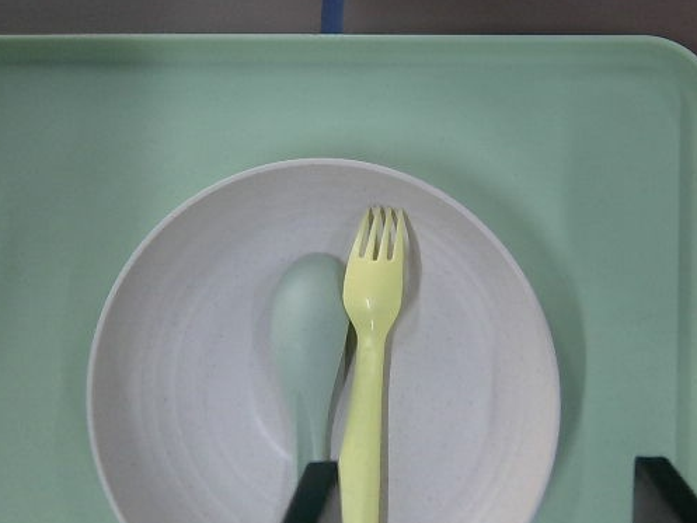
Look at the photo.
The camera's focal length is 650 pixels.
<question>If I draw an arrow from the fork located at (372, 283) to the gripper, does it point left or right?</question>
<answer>right</answer>
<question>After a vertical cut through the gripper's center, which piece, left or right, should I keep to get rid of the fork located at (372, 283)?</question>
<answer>right</answer>
